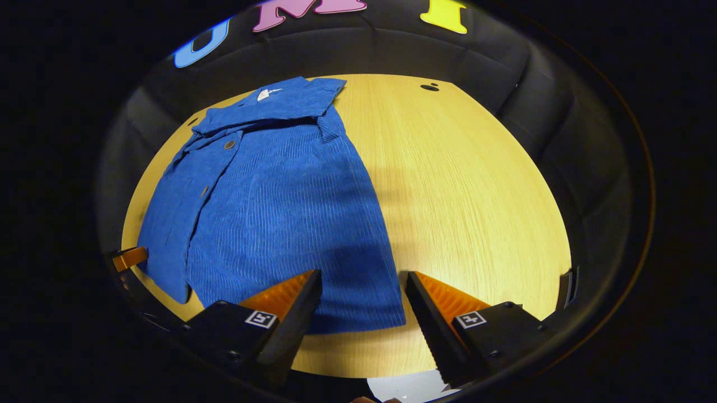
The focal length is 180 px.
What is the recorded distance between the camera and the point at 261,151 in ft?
0.707

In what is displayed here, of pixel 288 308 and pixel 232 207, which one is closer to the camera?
pixel 288 308

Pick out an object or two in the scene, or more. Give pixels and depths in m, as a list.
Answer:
- collar tag [262, 94]: 0.380 m

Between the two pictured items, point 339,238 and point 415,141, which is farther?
point 415,141

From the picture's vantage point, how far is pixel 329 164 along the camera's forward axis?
0.198 meters

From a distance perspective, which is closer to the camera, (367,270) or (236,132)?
(367,270)

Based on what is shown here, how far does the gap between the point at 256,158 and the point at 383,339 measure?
275 mm

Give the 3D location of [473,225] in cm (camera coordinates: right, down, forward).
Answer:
(12.2, 2.4, 16.3)

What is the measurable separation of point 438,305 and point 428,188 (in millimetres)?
141

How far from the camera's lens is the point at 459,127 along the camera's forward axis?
26.6 centimetres

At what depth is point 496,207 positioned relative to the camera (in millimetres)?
175

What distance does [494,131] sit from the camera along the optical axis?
269 millimetres

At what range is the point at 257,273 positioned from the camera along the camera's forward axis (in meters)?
0.130

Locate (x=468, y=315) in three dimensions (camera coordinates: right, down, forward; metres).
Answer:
(0.056, 0.064, 0.063)

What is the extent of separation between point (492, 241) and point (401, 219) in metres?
0.109

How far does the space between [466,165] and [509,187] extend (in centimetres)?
7.8

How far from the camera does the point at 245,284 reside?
0.394 feet

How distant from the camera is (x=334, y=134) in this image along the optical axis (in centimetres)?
22.1
